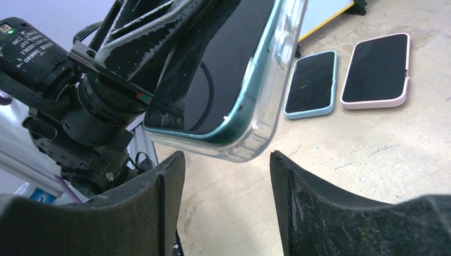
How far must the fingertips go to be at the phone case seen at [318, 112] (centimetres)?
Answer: 23.3 cm
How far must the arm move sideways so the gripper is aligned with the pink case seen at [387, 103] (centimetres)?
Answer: 19.7 cm right
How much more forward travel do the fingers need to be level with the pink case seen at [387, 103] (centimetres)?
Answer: 12.3 cm
